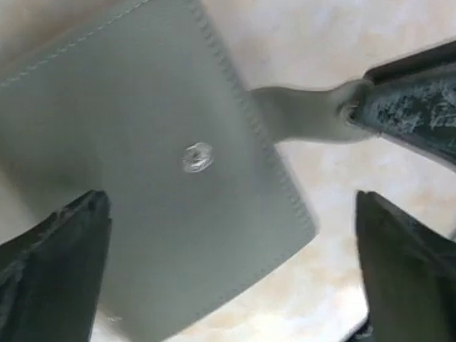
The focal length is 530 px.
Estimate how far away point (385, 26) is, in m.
0.307
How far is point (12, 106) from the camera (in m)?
0.145
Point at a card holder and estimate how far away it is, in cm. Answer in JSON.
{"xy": [130, 142], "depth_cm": 15.7}
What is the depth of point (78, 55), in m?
0.147
